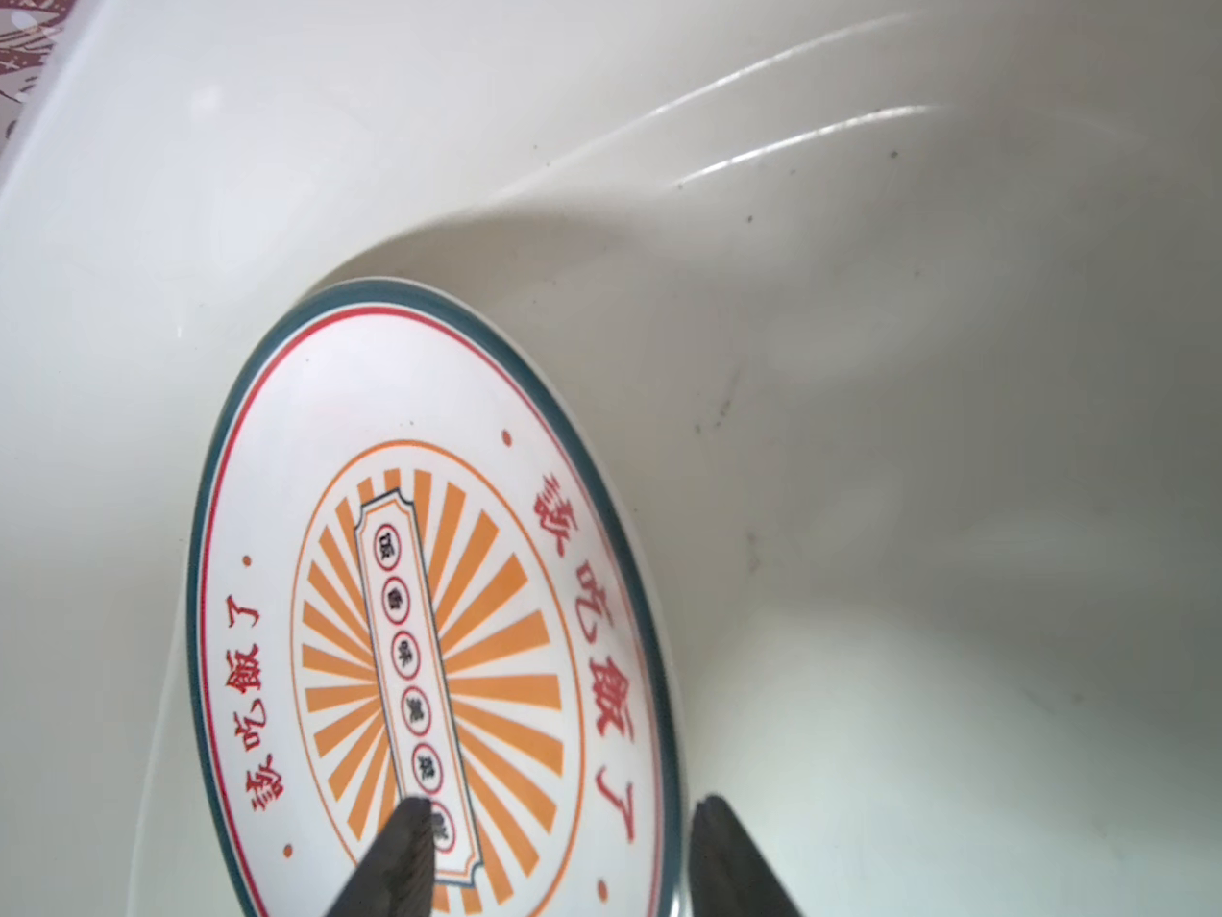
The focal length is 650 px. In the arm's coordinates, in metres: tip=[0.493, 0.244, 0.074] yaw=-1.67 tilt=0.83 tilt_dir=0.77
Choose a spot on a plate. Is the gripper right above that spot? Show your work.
Plate: at (426, 642)
Where the gripper would land: (656, 761)
Error right in the picture ≈ -0.062 m
Error up in the picture ≈ 0.011 m
Picture right, in the arm's axes = (cos(yaw), sin(yaw)) = (cos(-1.67), sin(-1.67)) = (-0.099, -0.995)
Picture up, in the arm's axes = (-sin(yaw), cos(yaw)) = (0.995, -0.099)
Move = error right × picture right + error up × picture up = -0.062 × (-0.099, -0.995) + 0.011 × (0.995, -0.099) = (0.017, 0.061) m
Goal = tip + move = (0.493, 0.244) + (0.017, 0.061) = (0.510, 0.305) m
Length of the move = √(0.017² + 0.061²) = 0.063 m
Lined up (within 0.02 m)? 0.063 ≥ 0.02, so no
